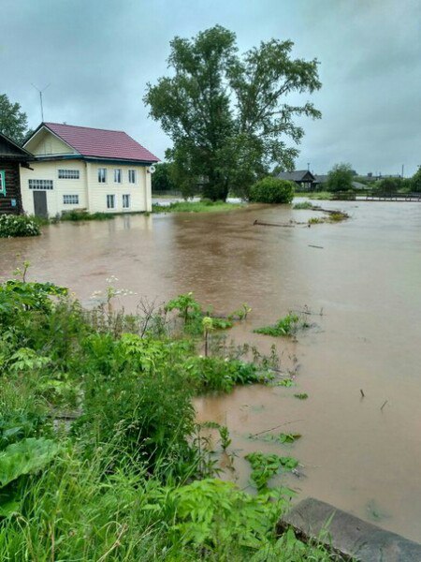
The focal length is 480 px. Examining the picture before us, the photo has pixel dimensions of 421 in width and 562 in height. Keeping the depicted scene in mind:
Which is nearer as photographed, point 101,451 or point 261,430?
point 101,451

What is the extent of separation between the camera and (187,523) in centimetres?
233

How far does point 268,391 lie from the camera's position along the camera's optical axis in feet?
16.9

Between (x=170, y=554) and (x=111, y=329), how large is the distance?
15.7ft

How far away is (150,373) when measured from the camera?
4.35m

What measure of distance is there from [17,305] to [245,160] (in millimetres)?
38527

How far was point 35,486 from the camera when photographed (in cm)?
226

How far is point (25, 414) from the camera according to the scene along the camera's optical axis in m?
2.99

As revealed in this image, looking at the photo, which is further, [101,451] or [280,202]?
[280,202]

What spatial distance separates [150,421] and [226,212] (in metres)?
34.2

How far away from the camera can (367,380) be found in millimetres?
5477

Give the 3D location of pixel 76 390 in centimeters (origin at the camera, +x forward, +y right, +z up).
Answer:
(397, -111, -91)

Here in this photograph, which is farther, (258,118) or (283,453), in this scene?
(258,118)

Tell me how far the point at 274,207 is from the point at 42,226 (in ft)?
70.1

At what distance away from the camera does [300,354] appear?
6.32 meters

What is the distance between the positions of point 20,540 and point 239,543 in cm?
103

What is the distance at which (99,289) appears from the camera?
10.0m

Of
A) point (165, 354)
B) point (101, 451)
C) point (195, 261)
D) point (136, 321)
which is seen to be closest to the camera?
point (101, 451)

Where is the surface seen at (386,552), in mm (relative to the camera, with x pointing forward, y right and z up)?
(2467, 910, -1398)

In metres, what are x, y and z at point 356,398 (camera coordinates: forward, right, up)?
(5.03, 1.54, -1.24)

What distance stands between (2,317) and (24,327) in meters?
0.34

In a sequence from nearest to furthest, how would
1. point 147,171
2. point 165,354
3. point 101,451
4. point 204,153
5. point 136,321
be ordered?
point 101,451 < point 165,354 < point 136,321 < point 147,171 < point 204,153

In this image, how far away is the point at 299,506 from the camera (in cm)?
285
